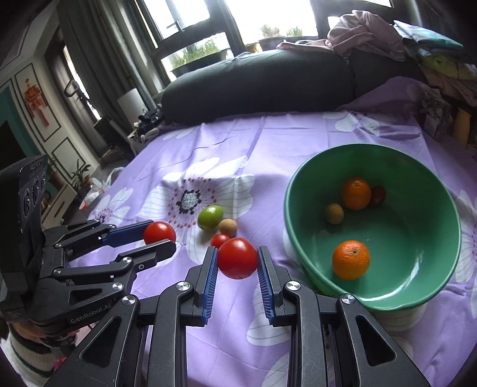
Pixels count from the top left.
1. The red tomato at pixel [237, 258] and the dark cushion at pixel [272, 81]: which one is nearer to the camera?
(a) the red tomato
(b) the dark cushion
a
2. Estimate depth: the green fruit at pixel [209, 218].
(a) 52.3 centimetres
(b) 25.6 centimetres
b
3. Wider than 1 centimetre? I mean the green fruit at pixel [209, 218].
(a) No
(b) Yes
b
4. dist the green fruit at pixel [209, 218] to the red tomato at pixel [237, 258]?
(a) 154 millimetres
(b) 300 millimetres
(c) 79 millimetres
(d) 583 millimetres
a
